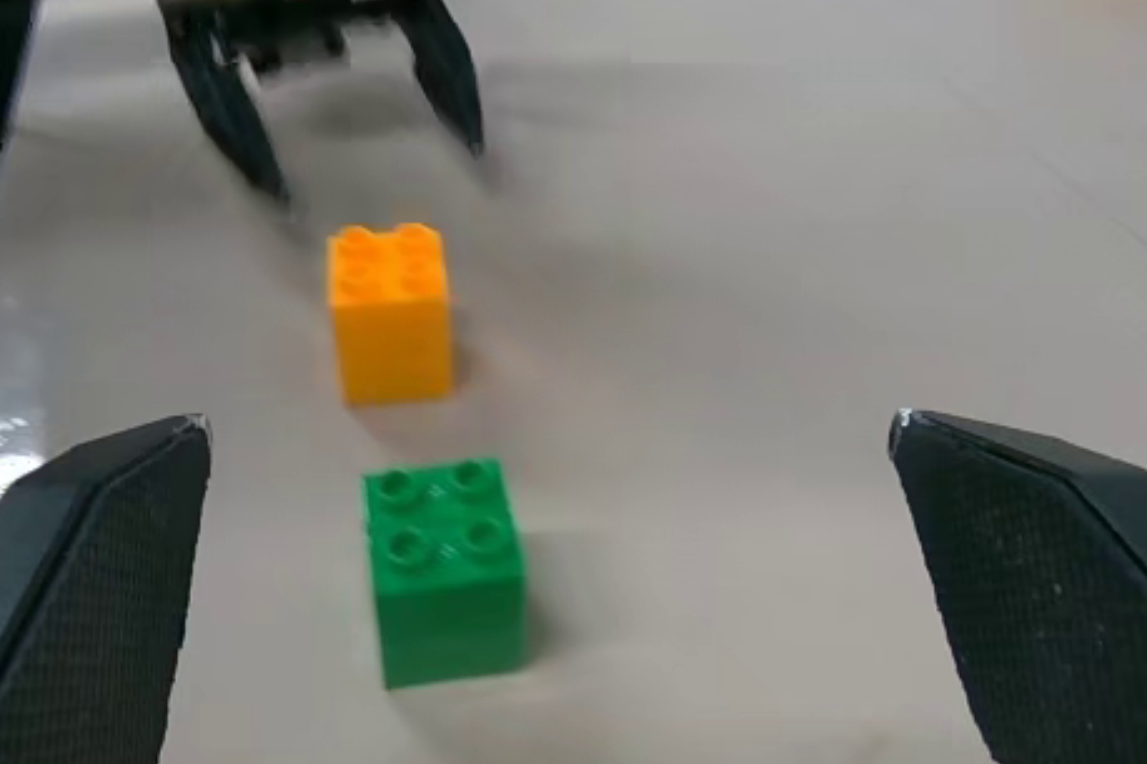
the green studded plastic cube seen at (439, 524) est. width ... 29 mm
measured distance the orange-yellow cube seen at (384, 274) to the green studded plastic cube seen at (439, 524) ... 83 mm
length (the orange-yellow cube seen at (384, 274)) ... 46 mm
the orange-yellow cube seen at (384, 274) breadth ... 30 mm
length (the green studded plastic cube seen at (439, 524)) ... 45 mm
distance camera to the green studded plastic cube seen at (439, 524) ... 201 mm
